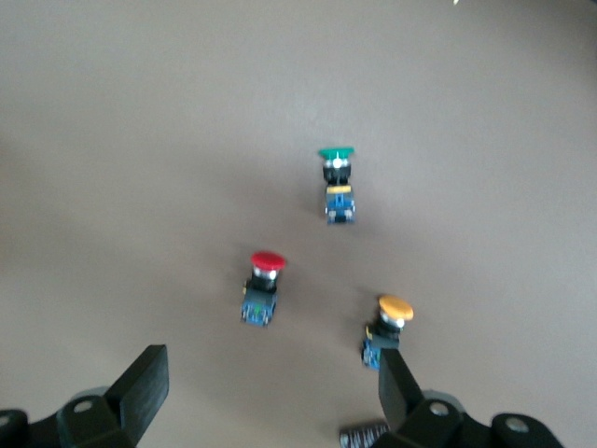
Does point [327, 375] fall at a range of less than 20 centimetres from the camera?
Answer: no
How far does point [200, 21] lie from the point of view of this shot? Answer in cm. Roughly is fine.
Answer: That's 38 centimetres.
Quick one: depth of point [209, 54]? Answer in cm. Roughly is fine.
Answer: About 38 centimetres.
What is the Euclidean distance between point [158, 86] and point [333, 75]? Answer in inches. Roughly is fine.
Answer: Looks like 8 inches.
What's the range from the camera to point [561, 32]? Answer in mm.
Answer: It's roughly 357 millimetres from the lens.
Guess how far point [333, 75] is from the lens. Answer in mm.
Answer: Around 379 millimetres.
